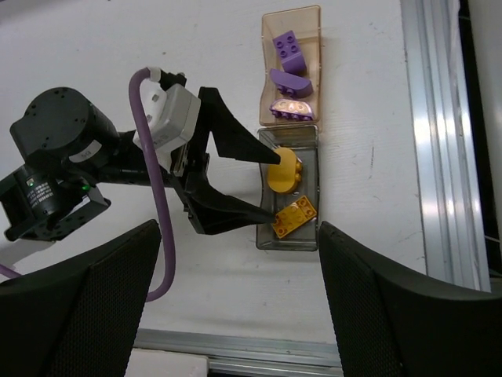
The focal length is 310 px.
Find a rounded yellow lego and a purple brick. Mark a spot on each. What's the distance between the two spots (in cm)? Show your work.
Rounded yellow lego: pixel (283, 177), depth ≈ 42.7 cm
Purple brick: pixel (286, 45), depth ≈ 43.6 cm
Difference in the image plane ≈ 18.9 cm
Depth difference = 43.6 − 42.7 = 0.9 cm
Total distance = √(difference in the image plane² + depth difference²) = √(18.9² + 0.9²) = 18.9 cm
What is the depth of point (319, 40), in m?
0.460
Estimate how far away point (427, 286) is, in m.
0.073
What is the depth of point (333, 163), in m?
0.444
